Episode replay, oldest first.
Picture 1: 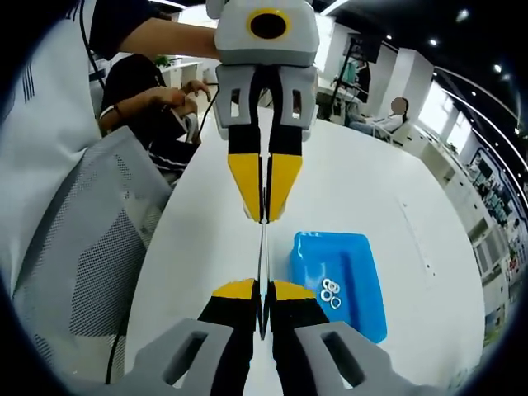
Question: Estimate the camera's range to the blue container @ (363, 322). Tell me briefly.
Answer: About 179 millimeters.

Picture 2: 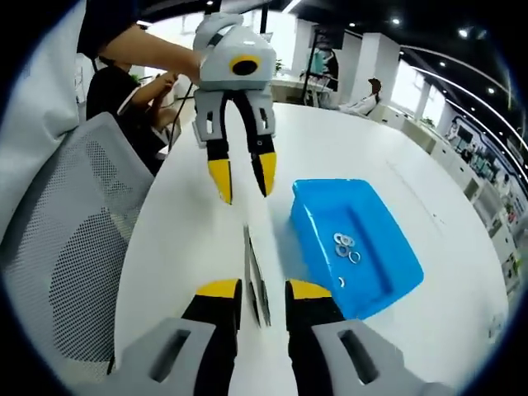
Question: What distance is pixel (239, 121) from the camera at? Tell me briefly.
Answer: Looks like 489 millimeters.

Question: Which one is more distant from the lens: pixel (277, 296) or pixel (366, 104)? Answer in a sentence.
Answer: Pixel (366, 104) is deeper.

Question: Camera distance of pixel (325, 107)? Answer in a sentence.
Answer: I'd say 2038 millimeters.

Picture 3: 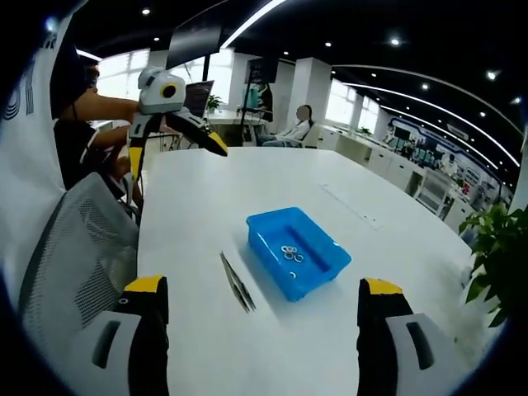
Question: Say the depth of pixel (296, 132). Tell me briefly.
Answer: 2254 millimeters.

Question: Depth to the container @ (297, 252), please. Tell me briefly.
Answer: Around 329 millimeters.

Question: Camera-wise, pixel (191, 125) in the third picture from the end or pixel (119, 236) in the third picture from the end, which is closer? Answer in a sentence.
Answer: Pixel (119, 236) in the third picture from the end is closer.

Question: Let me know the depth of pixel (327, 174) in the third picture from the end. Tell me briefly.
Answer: Maybe 420 millimeters.

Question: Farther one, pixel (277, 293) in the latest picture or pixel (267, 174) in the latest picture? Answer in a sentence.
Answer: That would be pixel (267, 174) in the latest picture.

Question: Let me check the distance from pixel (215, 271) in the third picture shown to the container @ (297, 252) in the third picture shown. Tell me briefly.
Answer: Roughly 159 millimeters.

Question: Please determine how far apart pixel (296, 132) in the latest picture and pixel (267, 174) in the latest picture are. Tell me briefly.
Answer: Looks like 1869 millimeters.

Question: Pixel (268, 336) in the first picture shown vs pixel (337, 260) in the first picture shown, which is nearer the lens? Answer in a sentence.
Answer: Pixel (268, 336) in the first picture shown is closer.

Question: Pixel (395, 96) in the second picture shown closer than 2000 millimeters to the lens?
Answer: No

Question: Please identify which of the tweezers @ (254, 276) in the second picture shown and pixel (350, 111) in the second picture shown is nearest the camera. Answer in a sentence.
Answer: The tweezers @ (254, 276) in the second picture shown is closer to the camera.

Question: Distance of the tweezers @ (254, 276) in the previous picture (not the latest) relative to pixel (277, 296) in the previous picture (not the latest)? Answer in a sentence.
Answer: That's roughly 32 millimeters.

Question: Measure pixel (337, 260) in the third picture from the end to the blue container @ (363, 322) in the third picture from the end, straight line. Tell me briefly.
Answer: 114 millimeters

